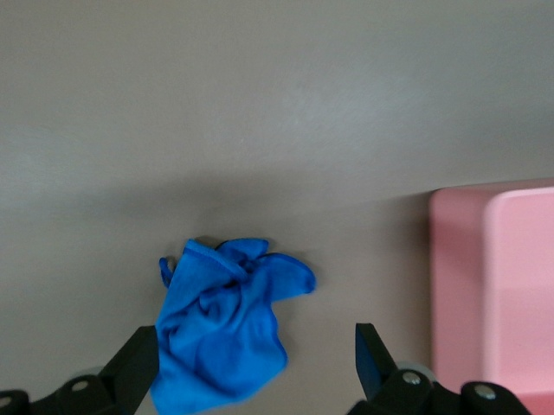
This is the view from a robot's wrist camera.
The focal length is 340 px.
how much left or right till im lined up with the pink bin @ 493,284
6.0 in to the right
What is the projected distance from the fingertips to the pink bin @ 493,284 along the approach direction?
2.2 in
What's the left-right separation from the fingertips to the rag @ 226,325?
1.1 in to the left
